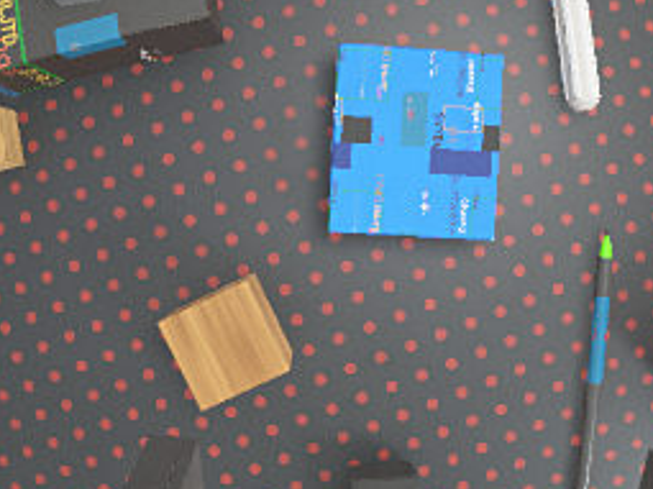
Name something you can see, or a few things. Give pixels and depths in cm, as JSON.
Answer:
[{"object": "cube", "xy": [226, 341], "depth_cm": 30.3}, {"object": "box", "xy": [416, 142], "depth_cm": 31.1}, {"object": "pen", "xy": [592, 385], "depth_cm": 33.6}]

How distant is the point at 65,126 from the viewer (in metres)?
0.336

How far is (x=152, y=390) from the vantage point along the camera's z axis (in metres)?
0.342

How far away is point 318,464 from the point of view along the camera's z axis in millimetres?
344

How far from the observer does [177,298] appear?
0.340 meters

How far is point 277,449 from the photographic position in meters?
0.343

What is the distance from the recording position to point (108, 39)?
0.283 metres

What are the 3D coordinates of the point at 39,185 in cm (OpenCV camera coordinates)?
(-12.6, -2.6, 33.7)

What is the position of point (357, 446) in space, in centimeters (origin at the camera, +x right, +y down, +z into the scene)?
(1.3, 8.9, 34.4)

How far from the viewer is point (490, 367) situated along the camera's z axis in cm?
34.2

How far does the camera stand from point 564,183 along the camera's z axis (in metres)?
0.339
